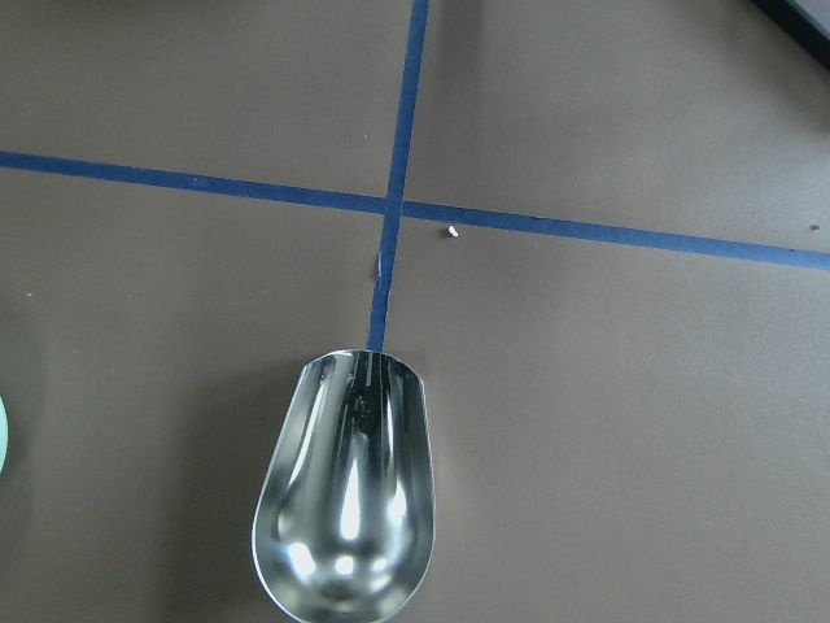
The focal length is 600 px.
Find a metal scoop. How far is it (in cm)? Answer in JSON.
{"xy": [344, 532], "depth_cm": 33.7}
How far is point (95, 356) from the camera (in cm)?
36.6
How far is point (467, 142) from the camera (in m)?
0.37
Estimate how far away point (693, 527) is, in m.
0.36
